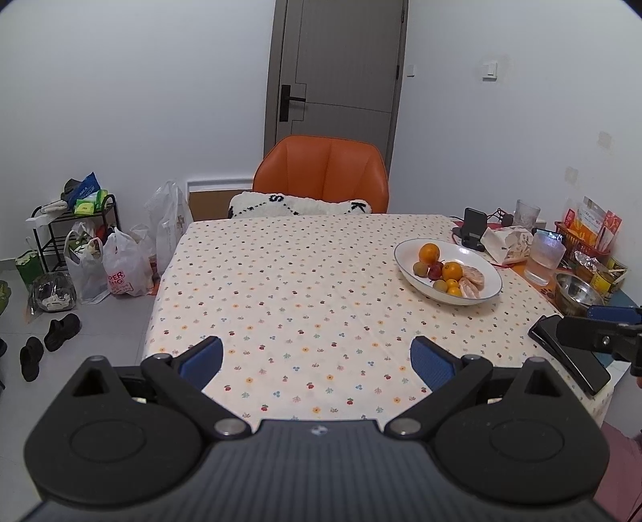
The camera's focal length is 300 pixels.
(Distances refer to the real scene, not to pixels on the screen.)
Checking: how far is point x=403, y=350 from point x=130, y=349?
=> 133.2cm
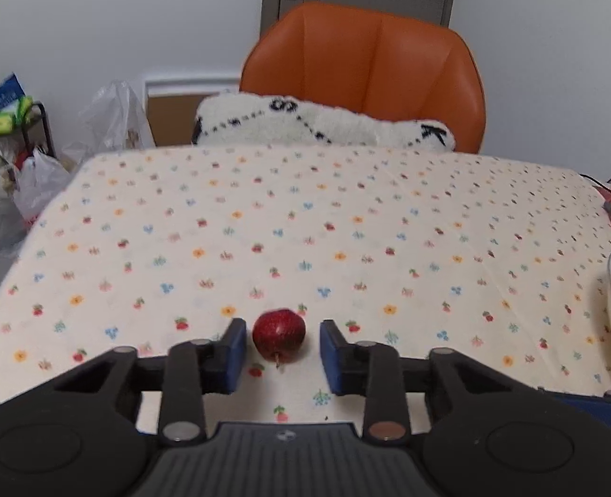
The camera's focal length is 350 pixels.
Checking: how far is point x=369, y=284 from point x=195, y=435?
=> 16.3cm
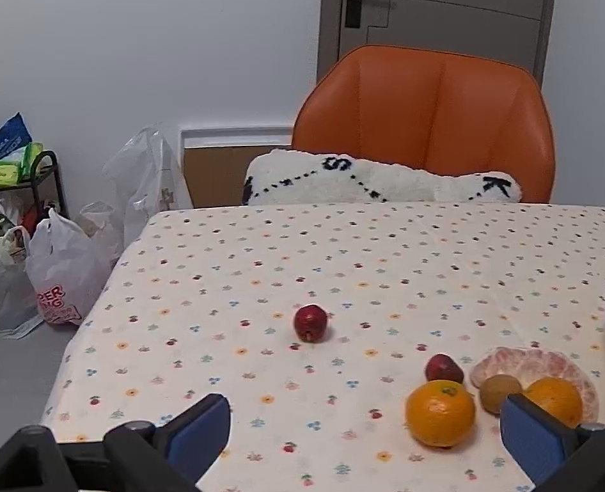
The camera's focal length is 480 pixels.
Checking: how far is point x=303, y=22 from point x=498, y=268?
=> 140.6cm
